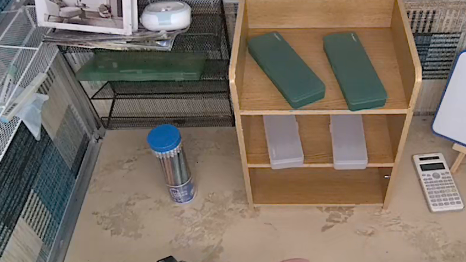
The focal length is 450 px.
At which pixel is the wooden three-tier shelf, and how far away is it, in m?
(315, 85), 0.816 m
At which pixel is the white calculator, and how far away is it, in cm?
(438, 184), 107.6 cm
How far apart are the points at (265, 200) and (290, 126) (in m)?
0.189
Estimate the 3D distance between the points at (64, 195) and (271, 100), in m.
0.639
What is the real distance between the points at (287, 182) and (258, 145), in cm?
16.6
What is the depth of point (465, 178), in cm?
110.8
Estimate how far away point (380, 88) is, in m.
0.798
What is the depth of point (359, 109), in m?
0.806
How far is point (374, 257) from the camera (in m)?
0.984
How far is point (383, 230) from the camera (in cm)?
102.3
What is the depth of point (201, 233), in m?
1.019
